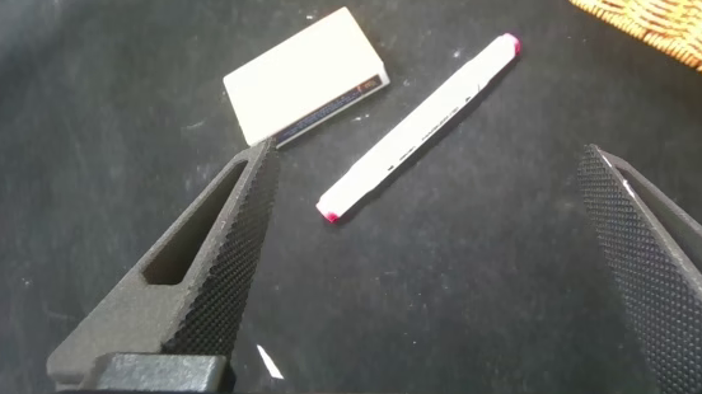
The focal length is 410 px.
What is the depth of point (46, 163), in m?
0.309
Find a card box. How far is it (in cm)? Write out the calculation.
Position in the image: (305, 78)
Endpoints: (238, 118), (368, 43)
Size in pixels = √((368 − 238)² + (118 − 43)²) = 150 px
Physical size ≈ 9.4 cm
Distance from the camera = focal length × physical size / size in pixels = 410 × 9.4 / 150 = 25.7 cm
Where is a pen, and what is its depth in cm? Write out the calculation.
Position in the image: (420, 129)
Endpoints: (322, 214), (515, 38)
Size in pixels = √((515 − 322)² + (214 − 38)²) = 261 px
Physical size ≈ 15.0 cm
Distance from the camera = focal length × physical size / size in pixels = 410 × 15.0 / 261 = 23.6 cm
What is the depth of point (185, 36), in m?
0.329
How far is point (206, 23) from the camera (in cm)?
32.8
